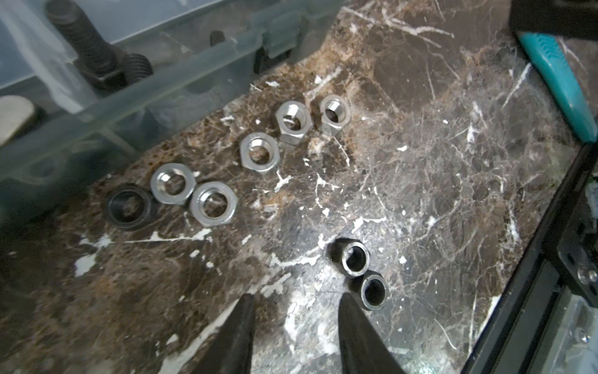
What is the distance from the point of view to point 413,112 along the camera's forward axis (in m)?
0.183

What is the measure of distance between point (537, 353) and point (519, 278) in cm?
5.6

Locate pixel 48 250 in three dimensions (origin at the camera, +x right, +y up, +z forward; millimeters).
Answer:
(-124, -30, 105)

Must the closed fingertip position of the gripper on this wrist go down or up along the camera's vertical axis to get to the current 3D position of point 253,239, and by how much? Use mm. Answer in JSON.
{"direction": "up", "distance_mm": 20}

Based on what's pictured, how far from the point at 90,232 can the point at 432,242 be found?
0.225m

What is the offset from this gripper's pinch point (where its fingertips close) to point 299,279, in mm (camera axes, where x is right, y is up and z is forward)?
(2, -5, 41)

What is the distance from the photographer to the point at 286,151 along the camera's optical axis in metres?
0.146

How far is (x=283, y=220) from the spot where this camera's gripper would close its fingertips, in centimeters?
5.4

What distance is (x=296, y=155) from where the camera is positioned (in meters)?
0.147

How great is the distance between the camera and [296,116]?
0.145m

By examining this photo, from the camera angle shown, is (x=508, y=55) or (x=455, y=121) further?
(x=508, y=55)

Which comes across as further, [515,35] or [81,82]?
[515,35]

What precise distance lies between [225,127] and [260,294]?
10.1cm

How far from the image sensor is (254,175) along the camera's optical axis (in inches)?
5.40

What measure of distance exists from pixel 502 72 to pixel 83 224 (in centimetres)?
37.8

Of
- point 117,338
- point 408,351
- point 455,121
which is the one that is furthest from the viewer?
point 455,121

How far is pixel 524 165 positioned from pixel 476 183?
0.072m

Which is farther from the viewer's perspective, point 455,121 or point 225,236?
point 455,121

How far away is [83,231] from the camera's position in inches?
4.32

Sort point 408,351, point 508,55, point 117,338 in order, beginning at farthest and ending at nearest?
point 508,55, point 408,351, point 117,338

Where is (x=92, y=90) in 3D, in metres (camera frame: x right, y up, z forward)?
(-0.111, 0.048, 0.113)

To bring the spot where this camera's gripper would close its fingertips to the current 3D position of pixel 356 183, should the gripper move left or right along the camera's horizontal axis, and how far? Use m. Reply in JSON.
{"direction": "right", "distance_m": 0.045}

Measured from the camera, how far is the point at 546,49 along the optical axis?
9.00 inches

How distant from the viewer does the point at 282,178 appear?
14.2 centimetres

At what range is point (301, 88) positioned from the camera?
0.516ft

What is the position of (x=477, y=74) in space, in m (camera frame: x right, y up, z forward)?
(0.185, 0.107, 0.214)
